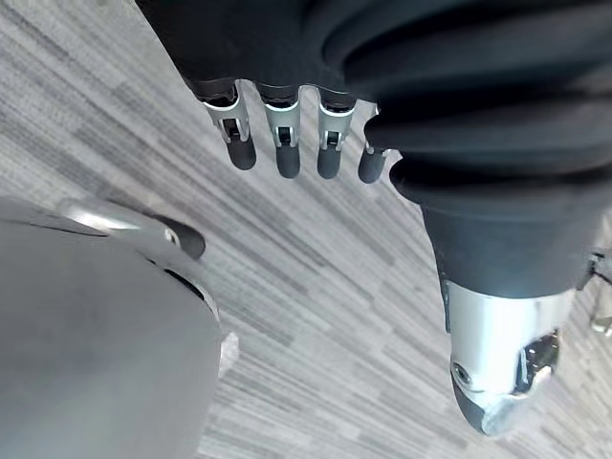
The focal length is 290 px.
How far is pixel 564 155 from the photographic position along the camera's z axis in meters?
0.058

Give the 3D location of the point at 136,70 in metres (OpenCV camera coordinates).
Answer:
(-0.311, -0.294, 0.507)

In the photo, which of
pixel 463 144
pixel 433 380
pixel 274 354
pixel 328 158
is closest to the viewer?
pixel 463 144

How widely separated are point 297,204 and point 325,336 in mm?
349

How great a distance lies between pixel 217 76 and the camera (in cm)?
11.5

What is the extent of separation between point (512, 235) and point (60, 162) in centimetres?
63.5

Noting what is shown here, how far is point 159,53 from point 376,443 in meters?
1.122

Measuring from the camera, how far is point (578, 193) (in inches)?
2.46

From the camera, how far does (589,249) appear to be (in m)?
0.096

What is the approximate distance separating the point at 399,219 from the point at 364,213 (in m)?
0.109

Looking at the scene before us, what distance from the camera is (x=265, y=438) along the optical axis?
73.5 centimetres

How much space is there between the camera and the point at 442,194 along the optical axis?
7.7 cm

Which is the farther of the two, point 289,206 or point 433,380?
point 433,380

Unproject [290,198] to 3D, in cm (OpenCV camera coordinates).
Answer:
(-5.4, -9.1, 65.3)

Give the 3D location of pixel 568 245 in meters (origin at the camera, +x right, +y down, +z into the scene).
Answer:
(0.071, 0.002, 0.081)

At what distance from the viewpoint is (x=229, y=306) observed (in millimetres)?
635

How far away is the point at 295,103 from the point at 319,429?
878 millimetres

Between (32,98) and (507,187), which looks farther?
(32,98)

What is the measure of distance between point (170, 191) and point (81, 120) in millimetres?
172

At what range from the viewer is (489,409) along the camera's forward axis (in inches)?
6.41

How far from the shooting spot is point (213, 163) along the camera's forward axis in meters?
0.571

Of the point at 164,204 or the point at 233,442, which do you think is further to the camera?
the point at 233,442

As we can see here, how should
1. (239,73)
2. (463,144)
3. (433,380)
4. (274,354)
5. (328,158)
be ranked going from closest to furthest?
1. (463,144)
2. (239,73)
3. (328,158)
4. (274,354)
5. (433,380)
